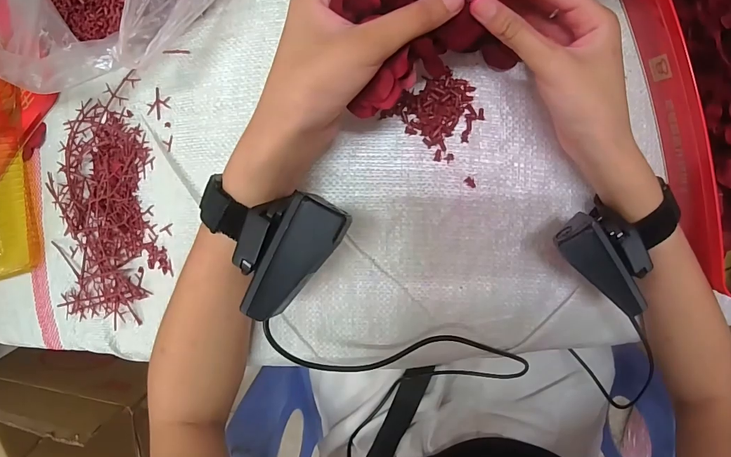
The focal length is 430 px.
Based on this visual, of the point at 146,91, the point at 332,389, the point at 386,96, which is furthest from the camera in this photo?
the point at 332,389

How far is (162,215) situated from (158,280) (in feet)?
0.168

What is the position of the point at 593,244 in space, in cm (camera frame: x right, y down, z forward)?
(12.9, 0.7, 22.2)

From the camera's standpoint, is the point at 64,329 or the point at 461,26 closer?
the point at 461,26

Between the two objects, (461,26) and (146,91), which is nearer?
(461,26)

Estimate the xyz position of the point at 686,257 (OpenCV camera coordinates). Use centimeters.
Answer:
(21.0, 1.4, 22.7)

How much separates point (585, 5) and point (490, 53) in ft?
0.275

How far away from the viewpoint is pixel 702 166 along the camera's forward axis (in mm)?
224

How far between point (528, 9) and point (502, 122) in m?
0.082

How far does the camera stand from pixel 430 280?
0.298 meters

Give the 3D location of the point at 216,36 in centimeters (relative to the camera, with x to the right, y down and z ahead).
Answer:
(-11.0, -14.3, 28.4)

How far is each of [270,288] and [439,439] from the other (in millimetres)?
289

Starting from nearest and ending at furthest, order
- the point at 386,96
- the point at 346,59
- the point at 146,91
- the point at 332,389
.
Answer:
the point at 346,59 → the point at 386,96 → the point at 146,91 → the point at 332,389

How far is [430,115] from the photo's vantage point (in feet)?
0.912

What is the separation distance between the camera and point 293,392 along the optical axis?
0.488m

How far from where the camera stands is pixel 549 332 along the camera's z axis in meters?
0.294

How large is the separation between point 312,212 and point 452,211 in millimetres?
118

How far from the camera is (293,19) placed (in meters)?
0.210

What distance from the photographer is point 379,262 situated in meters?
0.299

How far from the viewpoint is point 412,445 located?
401 millimetres

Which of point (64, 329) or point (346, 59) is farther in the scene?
point (64, 329)

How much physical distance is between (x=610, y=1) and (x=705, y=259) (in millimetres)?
206

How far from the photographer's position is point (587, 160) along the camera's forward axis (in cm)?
22.7
